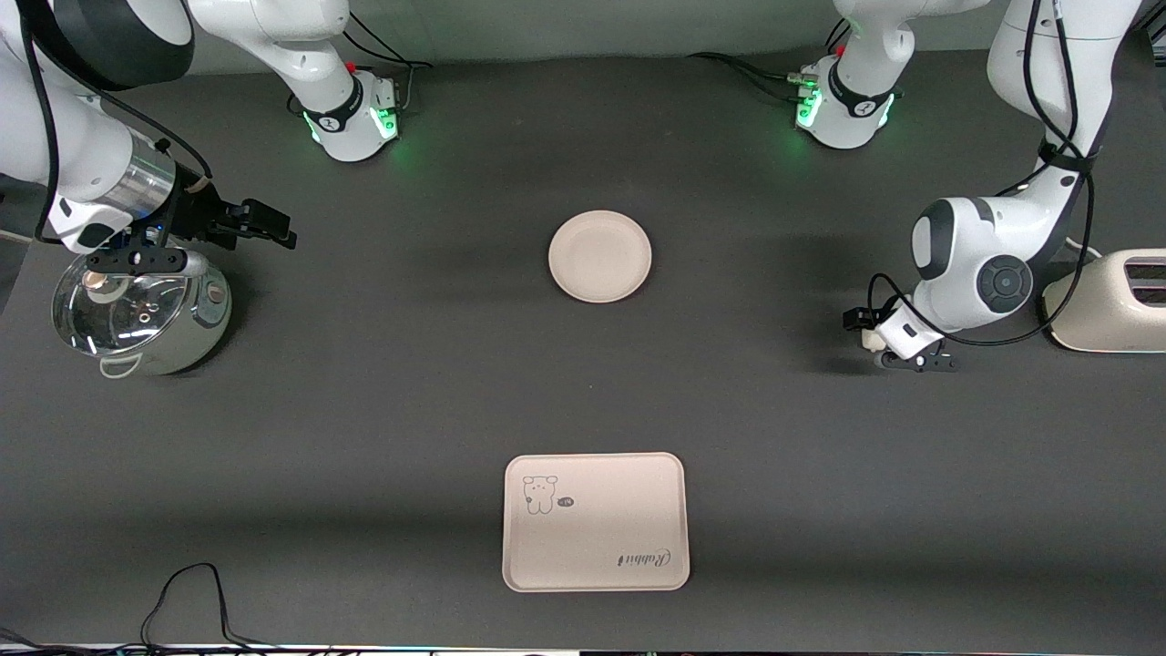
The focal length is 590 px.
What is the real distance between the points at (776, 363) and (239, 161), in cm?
119.1
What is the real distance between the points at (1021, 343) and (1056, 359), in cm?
5.8
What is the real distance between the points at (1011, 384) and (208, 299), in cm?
143.3
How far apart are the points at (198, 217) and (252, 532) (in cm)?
62.0
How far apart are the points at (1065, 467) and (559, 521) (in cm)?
84.4
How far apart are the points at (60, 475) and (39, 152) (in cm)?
86.6
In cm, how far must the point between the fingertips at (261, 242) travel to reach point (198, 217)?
13.4
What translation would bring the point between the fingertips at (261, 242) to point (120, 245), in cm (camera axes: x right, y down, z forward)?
-5.3, 2.7, -16.7
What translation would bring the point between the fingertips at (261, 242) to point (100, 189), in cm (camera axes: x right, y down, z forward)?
-2.2, -1.5, -22.9
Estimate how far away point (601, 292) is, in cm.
113.4
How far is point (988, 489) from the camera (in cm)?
98.1
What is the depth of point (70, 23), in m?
0.469
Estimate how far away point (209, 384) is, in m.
1.109
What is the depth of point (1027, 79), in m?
0.631
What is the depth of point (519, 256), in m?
1.173
